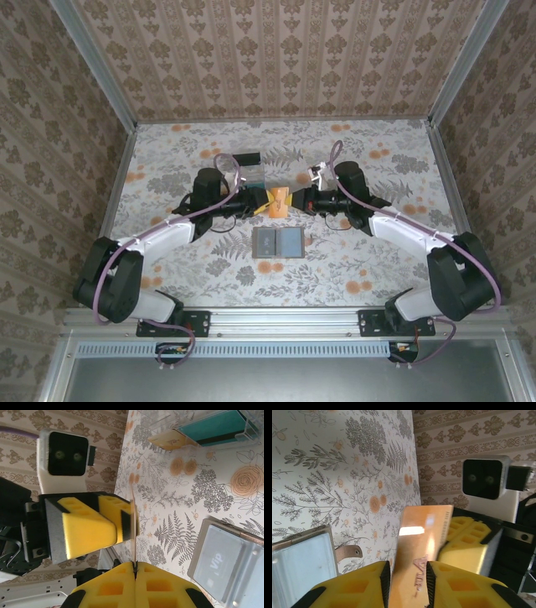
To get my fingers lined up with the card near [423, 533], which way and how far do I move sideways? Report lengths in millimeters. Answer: 10 millimeters right
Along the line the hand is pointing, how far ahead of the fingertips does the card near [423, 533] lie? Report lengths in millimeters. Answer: approx. 19 millimeters
